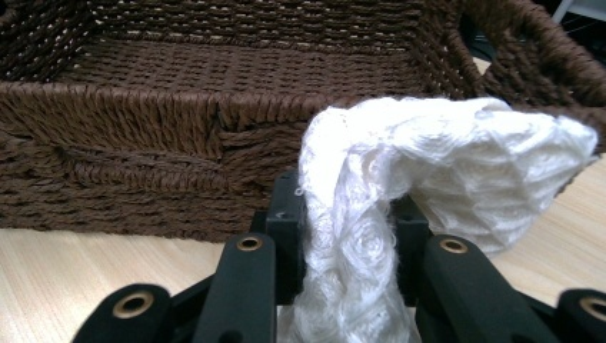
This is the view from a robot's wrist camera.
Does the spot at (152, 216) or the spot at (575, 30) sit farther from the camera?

spot at (575, 30)

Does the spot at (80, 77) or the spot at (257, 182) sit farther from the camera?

spot at (80, 77)

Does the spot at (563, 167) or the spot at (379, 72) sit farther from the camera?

spot at (379, 72)

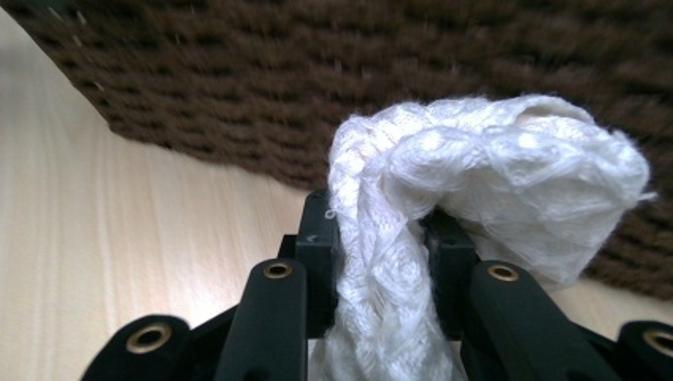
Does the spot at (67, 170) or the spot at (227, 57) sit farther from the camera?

spot at (67, 170)

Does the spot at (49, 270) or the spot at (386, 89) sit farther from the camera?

spot at (49, 270)

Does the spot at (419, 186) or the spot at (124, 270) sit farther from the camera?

spot at (124, 270)

